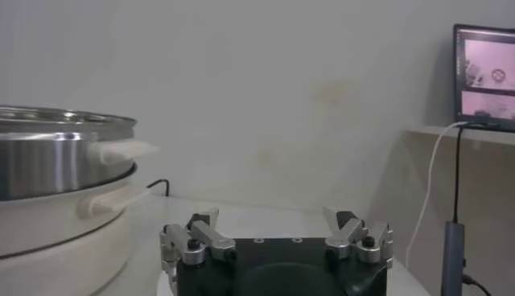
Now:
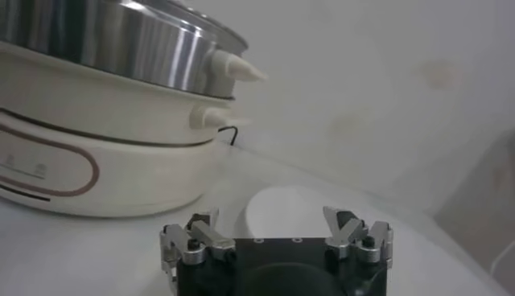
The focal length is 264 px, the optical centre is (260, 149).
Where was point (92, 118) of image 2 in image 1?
out of view
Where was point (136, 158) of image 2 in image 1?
[20, 269]
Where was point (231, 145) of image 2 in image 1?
[166, 196]
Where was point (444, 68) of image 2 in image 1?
[339, 89]
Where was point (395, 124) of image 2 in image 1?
[311, 144]
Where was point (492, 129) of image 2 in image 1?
[391, 132]
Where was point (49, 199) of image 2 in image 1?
out of view
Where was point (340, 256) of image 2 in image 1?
on the gripper
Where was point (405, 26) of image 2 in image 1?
[298, 59]
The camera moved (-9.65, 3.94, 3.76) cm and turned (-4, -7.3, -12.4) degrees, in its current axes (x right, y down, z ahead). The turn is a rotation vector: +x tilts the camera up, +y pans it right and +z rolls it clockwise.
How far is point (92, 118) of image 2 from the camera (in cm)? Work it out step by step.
Same point in image 1: out of view, so can't triangulate
Estimated depth ≈ 22.6 cm
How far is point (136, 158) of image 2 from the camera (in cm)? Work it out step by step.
Same point in image 1: (20, 269)
Lens distortion: small
Corrected for the turn = (20, 269) rotated by (4, 7.3, 12.4) degrees = (64, 193)
Parallax in x = 64 - 136 = -72 px
Pixels from centre = 64 - 260 = -196 px
Depth = (focal length × move right - pixels from centre × move ahead) / parallax = (264 × (-9.65) - (-196) × 3.76) / (-72) = (-2547.6 - (-736.96)) / (-72) = -1810.64 / (-72) = 25.1 cm
